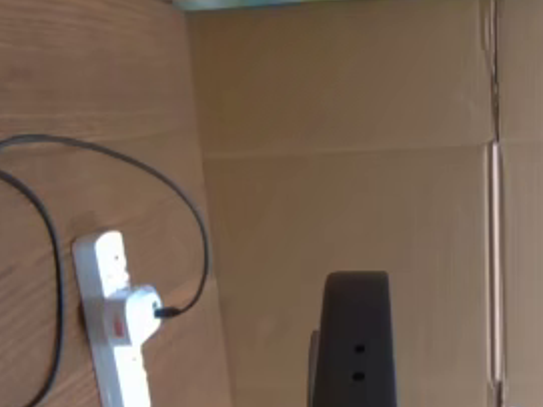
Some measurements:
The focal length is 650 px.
Of the two, point (295, 27) and point (97, 375), the one nearest the camera is point (97, 375).
In camera coordinates, point (511, 289) has a depth of 95.0 cm.
The image puts point (359, 211) at a depth of 98.1 cm.
A string stretched from point (295, 27) to point (231, 375) would measure 55.7 cm.
